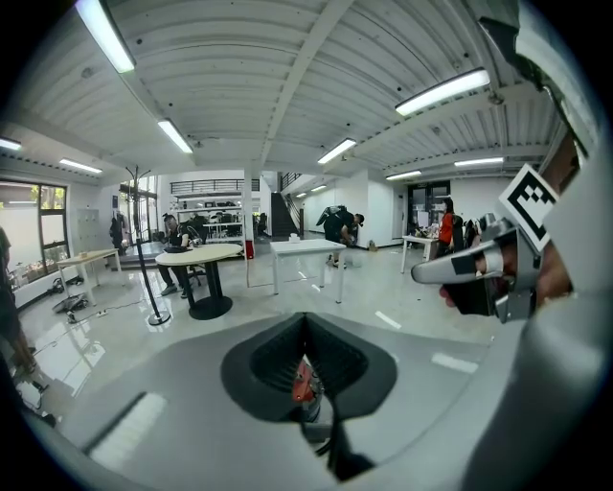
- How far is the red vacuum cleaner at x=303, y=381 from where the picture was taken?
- Somewhere near 0.45 meters.
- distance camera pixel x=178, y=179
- 5.43 meters from the camera.
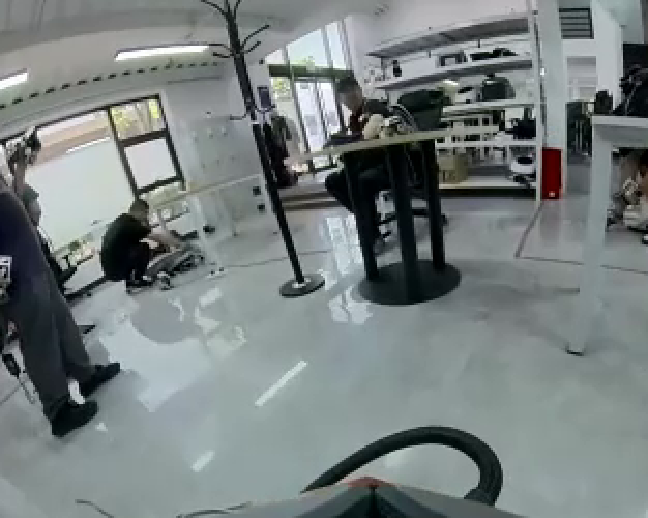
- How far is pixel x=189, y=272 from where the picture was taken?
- Somewhere near 3.18 meters.
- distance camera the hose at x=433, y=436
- 0.49 meters from the camera.
